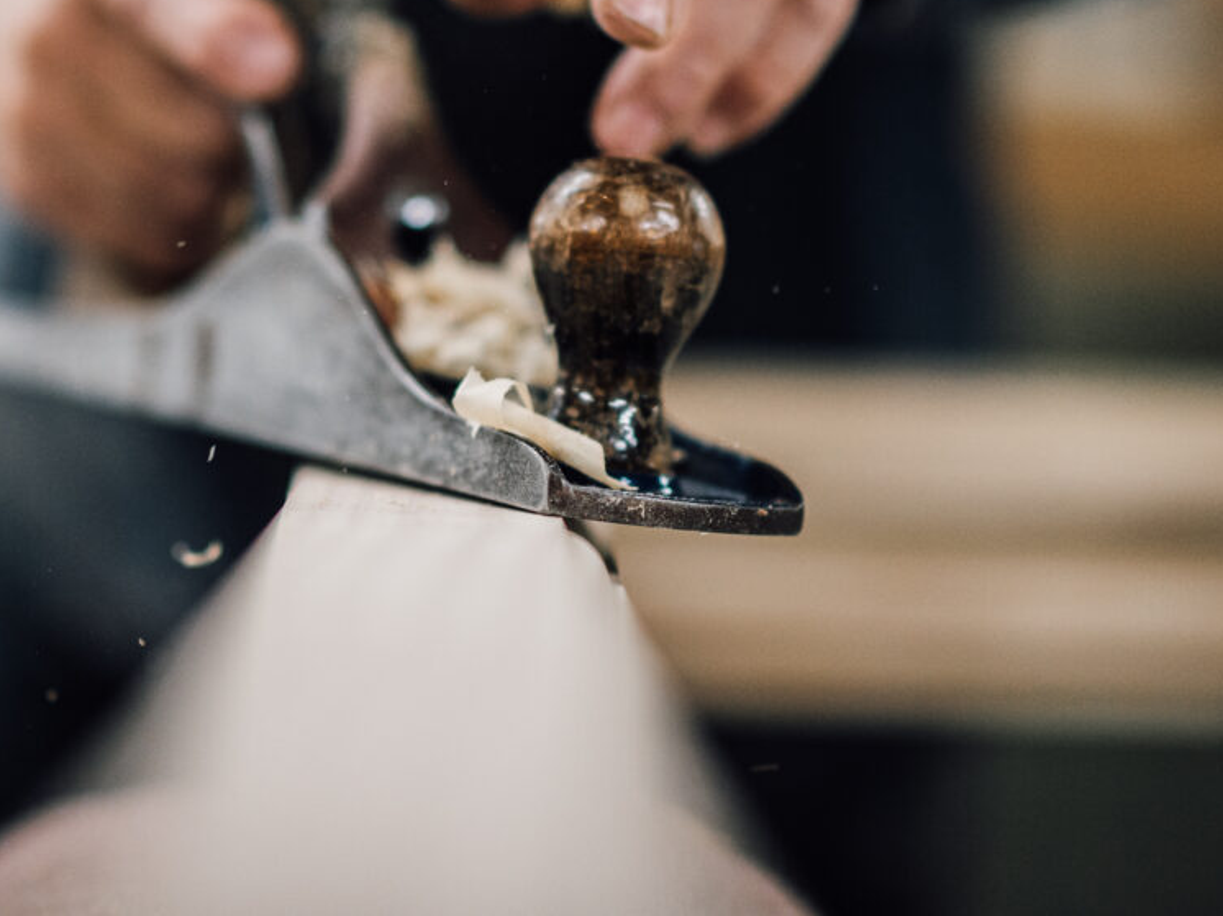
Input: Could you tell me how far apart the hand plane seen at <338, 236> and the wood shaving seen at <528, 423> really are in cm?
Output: That's roughly 11.8 cm.
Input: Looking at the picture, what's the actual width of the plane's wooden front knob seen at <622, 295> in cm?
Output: Somewhere near 3.3 cm.
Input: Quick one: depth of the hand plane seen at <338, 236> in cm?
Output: Its depth is about 40.0 cm.
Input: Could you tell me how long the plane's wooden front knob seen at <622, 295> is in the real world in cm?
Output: Around 5.8 cm, longest side.
